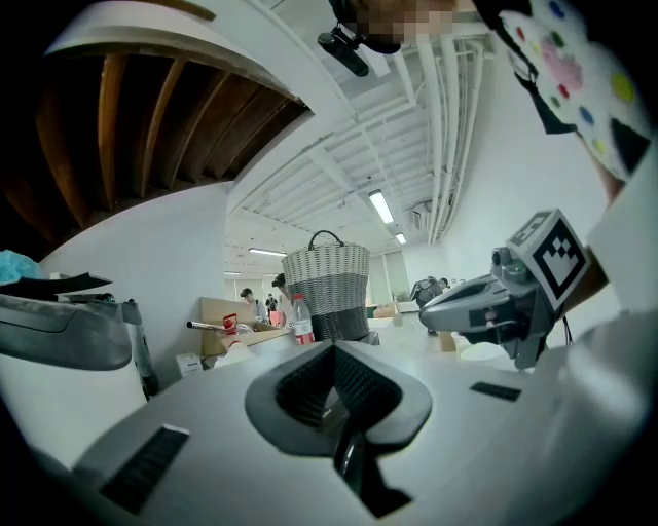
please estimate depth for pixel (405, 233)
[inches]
Estimated at 169.7 inches.
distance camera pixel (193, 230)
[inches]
About 48.3 inches.
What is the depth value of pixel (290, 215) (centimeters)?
Pixel (290, 215) sits about 299.0 centimeters away.
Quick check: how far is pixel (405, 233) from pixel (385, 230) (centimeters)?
The distance is about 98.0 centimeters.
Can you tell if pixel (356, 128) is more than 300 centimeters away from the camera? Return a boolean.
False
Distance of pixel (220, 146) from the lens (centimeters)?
103.2 centimeters or so.
